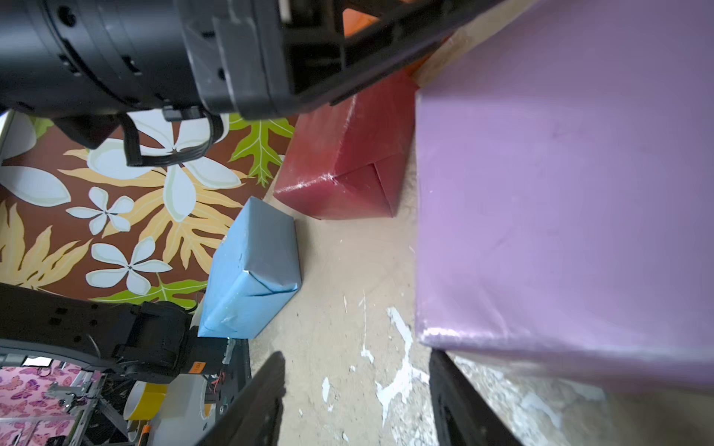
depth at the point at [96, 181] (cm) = 49
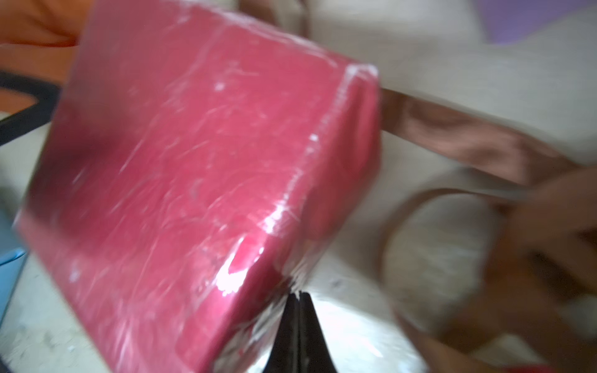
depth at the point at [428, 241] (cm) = 11
